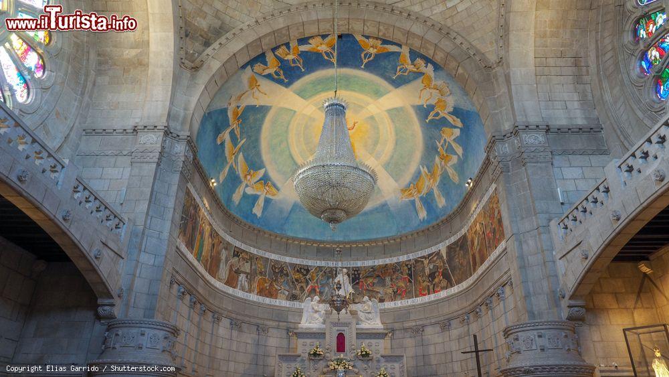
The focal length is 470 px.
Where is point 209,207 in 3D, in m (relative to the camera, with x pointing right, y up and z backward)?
(-3.95, -0.61, -14.80)

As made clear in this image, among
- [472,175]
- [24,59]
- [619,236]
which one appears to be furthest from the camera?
[472,175]

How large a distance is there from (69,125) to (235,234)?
661cm

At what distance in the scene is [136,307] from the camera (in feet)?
33.1

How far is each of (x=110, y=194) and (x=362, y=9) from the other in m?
8.94

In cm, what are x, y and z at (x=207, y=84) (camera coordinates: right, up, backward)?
(-364, 298, -1349)

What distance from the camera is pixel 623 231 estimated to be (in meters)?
8.00

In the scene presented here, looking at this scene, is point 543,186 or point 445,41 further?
point 445,41

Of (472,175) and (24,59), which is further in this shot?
(472,175)

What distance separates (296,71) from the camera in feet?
52.8

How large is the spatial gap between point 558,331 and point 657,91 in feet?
18.9

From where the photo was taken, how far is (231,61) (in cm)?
1399

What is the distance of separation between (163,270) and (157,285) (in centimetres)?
39

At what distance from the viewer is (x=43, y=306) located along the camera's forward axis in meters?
10.3

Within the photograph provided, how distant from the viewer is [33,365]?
380 inches

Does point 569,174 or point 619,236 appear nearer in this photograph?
point 619,236

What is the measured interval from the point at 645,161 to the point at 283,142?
42.5ft

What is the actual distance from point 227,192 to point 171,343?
7.00 metres

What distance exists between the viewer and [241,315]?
51.6 feet

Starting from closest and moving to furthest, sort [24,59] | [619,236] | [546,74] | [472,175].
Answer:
[619,236] < [24,59] < [546,74] < [472,175]

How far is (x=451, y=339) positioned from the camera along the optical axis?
15.1 metres

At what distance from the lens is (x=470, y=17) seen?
544 inches

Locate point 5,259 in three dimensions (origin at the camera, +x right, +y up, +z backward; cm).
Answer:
(-682, -147, -974)
